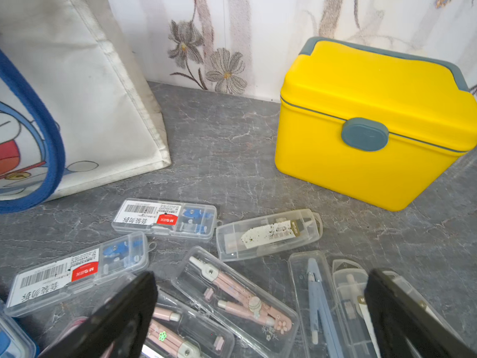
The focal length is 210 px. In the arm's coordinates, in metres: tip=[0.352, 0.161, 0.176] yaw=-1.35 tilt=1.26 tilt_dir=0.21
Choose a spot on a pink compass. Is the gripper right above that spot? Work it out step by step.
Pink compass: pixel (235, 295)
Where the gripper would land: (253, 346)
Error right in the image: about -0.020 m
Error up in the image: about 0.039 m
Image right, in the arm's axes = (cos(yaw), sin(yaw)) = (cos(-1.35), sin(-1.35)) = (0.219, -0.976)
Image up, in the arm's axes = (-sin(yaw), cos(yaw)) = (0.976, 0.219)
Move = error right * image right + error up * image up = -0.020 * (0.219, -0.976) + 0.039 * (0.976, 0.219) = (0.034, 0.028) m
Goal = tip + move = (0.352, 0.161) + (0.034, 0.028) = (0.386, 0.189) m
Distance to move = sqrt(0.034^2 + 0.028^2) = 0.044 m
Lined up (within 0.02 m)? 0.044 >= 0.02, so no
